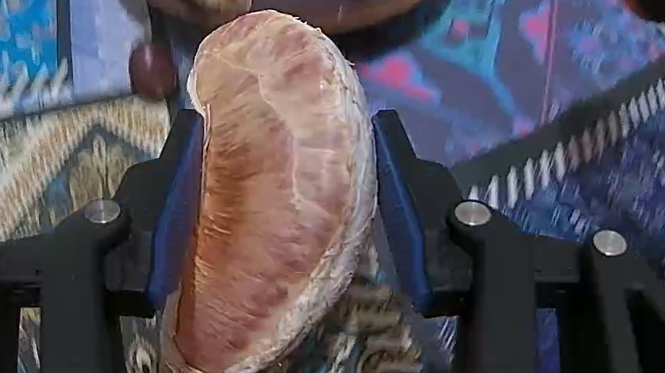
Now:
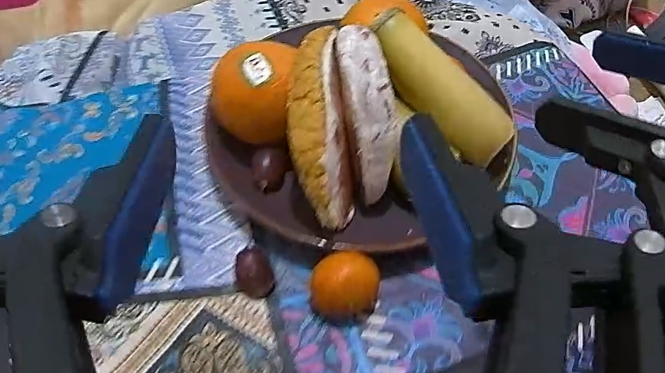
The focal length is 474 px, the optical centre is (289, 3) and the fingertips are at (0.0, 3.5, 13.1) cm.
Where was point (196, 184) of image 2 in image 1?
out of view
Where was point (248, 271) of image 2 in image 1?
[144, 68]
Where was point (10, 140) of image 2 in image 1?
out of view
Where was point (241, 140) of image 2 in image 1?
out of view
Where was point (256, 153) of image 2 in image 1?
out of view
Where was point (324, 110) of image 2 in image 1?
out of view
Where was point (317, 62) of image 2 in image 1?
out of view
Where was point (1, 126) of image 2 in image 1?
out of view
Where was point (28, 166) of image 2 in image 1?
out of view
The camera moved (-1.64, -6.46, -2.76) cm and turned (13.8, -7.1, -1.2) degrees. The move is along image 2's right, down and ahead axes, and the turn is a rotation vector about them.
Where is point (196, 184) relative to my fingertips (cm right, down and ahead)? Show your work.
In image 1: out of view, so can't triangulate
Estimated depth ≈ 26.1 cm
Right of the camera ≈ -5.5 cm
Down from the camera ≈ 10.7 cm
From the fingertips = (right, down, depth) − fingertips = (-5.5, 10.7, 26.1) − (0.0, 3.5, 13.1) = (-5.5, 7.2, 13.0) cm
Between the fingers? no
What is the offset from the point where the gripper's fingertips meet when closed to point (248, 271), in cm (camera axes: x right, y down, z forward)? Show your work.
In image 1: (144, 68)
Lens distortion: too large to triangulate
Estimated depth ≈ 20.5 cm
Right of the camera ≈ -2.0 cm
Down from the camera ≈ 13.2 cm
From the fingertips = (right, down, depth) − fingertips = (-2.0, 13.2, 20.5) − (0.0, 3.5, 13.1) = (-2.0, 9.7, 7.4) cm
Between the fingers? no
